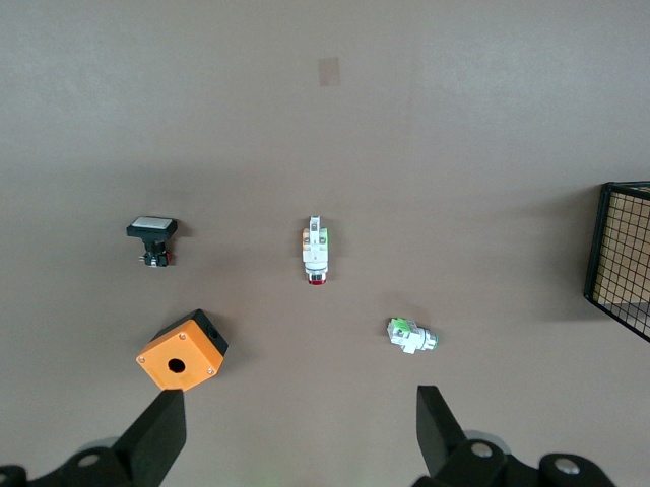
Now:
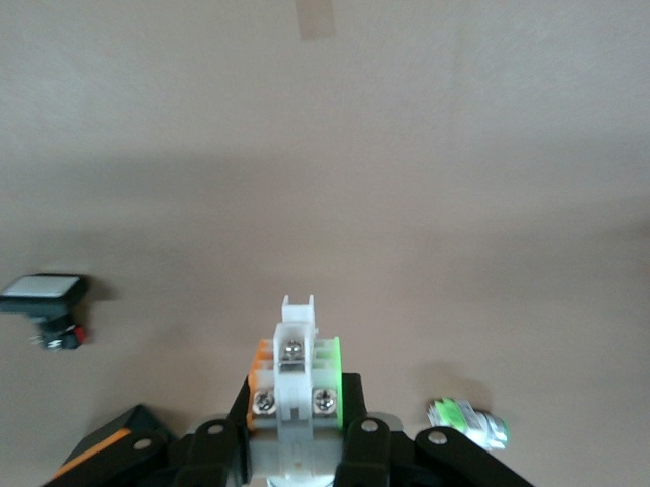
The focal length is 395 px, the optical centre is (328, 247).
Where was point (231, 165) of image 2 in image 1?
[273, 156]
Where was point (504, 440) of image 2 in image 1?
[433, 345]
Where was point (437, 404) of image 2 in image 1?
[393, 320]
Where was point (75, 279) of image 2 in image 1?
[170, 220]
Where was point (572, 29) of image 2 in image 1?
[476, 89]
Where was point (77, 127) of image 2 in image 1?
[184, 128]
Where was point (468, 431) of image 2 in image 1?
[411, 334]
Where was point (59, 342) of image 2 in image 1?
[155, 261]
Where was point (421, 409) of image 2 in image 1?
[383, 324]
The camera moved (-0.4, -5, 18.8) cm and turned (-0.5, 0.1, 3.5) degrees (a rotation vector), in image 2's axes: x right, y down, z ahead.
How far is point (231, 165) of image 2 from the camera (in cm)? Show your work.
In image 1: (273, 156)
Lens distortion: small
Corrected for the turn = (273, 156) rotated by (0.5, -0.1, -3.5) degrees = (267, 156)
Shift in x = 267 − 231 = 36 px
Pixels from centre = 267 − 328 = -61 px
Depth = (focal length × move right − pixels from centre × move ahead) ÷ shift = (395 × (-0.4) − (-61) × 18.8) ÷ 36 = (-158 − (-1146.8)) ÷ 36 = 988.8 ÷ 36 = 27.5 cm
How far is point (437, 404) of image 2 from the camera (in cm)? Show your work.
In image 1: (393, 320)
Lens distortion: small
Corrected for the turn = (393, 320) rotated by (0.5, -0.1, -3.5) degrees = (396, 312)
Shift in y = 312 − 404 = -92 px
Pixels from centre = 312 − 247 = 65 px
Depth = (focal length × move down − pixels from centre × move ahead) ÷ shift = (395 × (-5) − 65 × 18.8) ÷ (-92) = (-1975 − 1222) ÷ (-92) = -3197 ÷ (-92) = 34.8 cm
